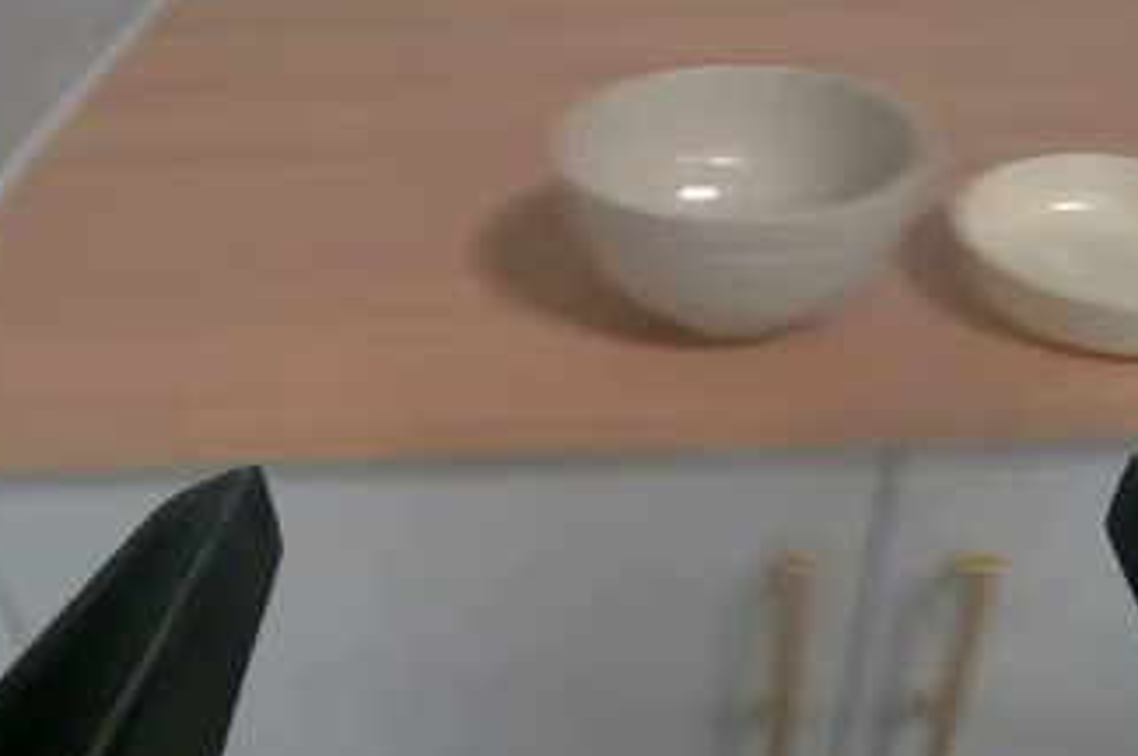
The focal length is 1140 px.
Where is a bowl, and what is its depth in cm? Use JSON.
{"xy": [740, 169], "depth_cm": 49.1}
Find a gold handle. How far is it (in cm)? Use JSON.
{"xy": [943, 705], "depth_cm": 55.5}
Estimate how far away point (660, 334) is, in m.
0.444
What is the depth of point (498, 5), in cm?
75.5
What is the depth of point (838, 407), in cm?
41.0
